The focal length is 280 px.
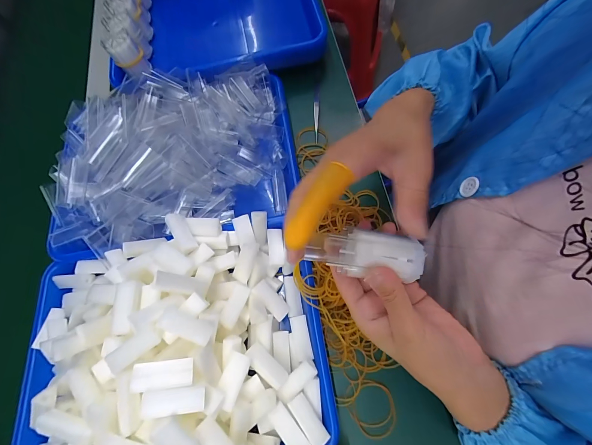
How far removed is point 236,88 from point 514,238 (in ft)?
1.167

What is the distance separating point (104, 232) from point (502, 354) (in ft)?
1.443

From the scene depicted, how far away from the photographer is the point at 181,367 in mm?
227

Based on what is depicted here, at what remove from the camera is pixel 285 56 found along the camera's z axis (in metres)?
0.417

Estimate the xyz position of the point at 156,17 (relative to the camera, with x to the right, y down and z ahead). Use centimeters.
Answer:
(-27.3, -40.1, 54.4)

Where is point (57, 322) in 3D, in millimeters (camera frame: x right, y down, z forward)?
(-267, 112, 312)

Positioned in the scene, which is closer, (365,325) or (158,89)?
(365,325)

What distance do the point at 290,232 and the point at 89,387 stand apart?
0.748 feet

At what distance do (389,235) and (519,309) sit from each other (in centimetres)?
11.6

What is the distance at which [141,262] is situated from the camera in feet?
0.939

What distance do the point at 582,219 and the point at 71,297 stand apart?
502mm

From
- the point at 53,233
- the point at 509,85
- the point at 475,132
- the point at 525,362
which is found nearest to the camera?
the point at 525,362

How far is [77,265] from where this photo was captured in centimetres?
34.4

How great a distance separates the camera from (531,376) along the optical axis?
21.5cm

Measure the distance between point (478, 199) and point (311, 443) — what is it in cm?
26.9

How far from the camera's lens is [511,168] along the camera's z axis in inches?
9.18

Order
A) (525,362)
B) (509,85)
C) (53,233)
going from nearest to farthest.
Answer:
(525,362)
(509,85)
(53,233)

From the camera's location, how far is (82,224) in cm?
35.0

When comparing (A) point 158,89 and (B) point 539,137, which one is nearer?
(B) point 539,137

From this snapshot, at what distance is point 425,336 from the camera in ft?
0.650

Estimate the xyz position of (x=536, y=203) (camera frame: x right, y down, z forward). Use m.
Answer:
(0.188, -0.015, 0.217)

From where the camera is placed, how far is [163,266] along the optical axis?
28.3cm

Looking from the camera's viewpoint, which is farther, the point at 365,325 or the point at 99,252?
the point at 99,252
